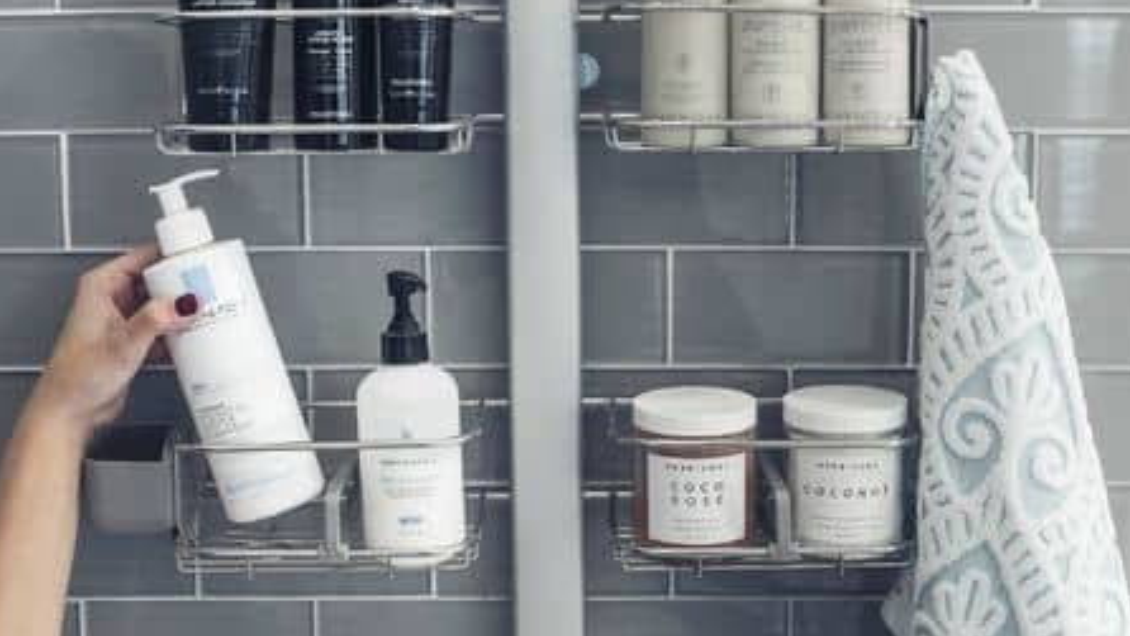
The vector from the patterned towel at pixel (1014,576) to the white pump dispenser at pixel (231,363) has a length of 46 cm.
Measured from the camera, the patterned towel at pixel (1014,576) is 120 cm away.
The wall-mounted shower caddy sits 127 cm from the camera.
The distance of the white cosmetic jar at pixel (847,467) from the surface at (1070,591) is about 14 cm.
The depth at the white cosmetic jar at pixel (847,467) is 122 cm.
Seen from the camera, the white pump dispenser at pixel (231,363) lies at a depth of 120 cm.
